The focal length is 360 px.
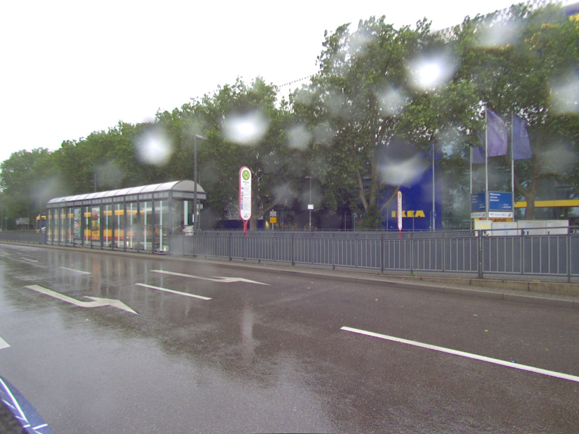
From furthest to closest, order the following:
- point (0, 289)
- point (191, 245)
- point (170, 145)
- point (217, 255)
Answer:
point (170, 145) → point (191, 245) → point (217, 255) → point (0, 289)

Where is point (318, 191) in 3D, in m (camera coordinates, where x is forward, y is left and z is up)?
(45.43, -3.70, 3.11)

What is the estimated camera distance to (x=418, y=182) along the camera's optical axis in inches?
2287

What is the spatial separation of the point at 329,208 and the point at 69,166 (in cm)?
4442

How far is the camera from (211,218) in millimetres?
70547

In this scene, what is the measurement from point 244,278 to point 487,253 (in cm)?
724

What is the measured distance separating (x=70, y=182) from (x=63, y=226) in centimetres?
4610

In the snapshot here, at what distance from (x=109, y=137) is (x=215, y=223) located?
25.0 meters

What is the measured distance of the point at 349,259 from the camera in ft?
30.1

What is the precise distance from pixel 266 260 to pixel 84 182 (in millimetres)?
64810

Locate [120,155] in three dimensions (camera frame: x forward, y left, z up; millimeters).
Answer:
(53502, 24756, 8817)

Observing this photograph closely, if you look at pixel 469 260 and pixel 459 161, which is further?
pixel 459 161

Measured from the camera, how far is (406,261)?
26.6ft

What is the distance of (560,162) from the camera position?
1150 inches

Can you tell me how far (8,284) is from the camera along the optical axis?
9.27m

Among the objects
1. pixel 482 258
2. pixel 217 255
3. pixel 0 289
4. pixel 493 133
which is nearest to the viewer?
pixel 482 258

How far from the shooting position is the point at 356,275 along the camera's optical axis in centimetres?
851

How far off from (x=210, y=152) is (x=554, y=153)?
3298 centimetres

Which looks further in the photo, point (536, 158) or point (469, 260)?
point (536, 158)

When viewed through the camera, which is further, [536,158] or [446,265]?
[536,158]

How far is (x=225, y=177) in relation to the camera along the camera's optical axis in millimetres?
48514

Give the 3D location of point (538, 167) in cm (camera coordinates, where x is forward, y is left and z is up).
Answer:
(3213, -2251, 435)

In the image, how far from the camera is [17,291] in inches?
326
